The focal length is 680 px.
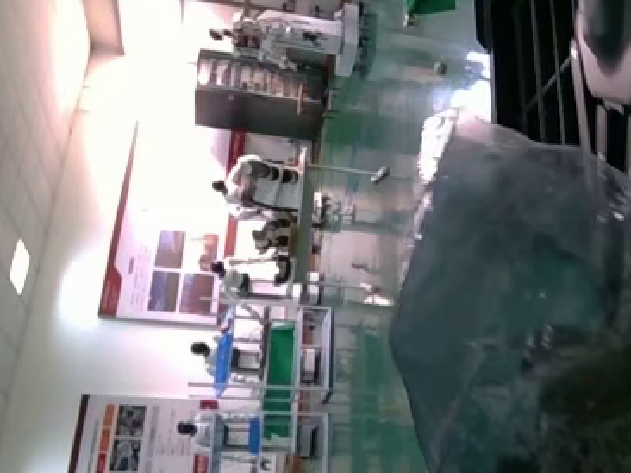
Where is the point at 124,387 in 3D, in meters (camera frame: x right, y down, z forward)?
(-2.014, 1.616, 7.456)

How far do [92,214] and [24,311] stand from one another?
1.328 metres

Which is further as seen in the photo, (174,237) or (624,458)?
(174,237)

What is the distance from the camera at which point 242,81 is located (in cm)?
800.2

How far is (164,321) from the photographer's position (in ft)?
25.617

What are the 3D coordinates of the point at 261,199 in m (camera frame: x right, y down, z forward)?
(-0.473, -0.329, 6.215)

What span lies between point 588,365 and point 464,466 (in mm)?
44

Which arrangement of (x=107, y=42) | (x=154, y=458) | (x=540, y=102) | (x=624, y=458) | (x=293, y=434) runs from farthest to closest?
1. (x=107, y=42)
2. (x=154, y=458)
3. (x=293, y=434)
4. (x=540, y=102)
5. (x=624, y=458)

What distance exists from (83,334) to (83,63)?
3320mm

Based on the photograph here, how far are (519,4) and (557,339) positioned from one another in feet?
1.941

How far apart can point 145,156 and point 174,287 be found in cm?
171.4

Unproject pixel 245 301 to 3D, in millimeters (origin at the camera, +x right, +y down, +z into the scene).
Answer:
(-676, 645, 6837)

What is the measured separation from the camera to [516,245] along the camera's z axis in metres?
0.192

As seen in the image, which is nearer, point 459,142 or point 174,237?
point 459,142

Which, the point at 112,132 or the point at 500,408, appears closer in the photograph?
the point at 500,408

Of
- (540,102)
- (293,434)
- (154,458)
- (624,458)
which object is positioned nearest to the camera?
(624,458)

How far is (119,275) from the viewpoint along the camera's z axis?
26.130ft

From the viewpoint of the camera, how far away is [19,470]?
7.095 m

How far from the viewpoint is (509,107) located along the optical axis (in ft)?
2.247

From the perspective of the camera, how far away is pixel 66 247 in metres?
8.077

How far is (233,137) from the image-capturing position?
336.76 inches

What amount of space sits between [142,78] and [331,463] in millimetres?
5542

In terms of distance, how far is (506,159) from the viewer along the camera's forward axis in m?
0.200
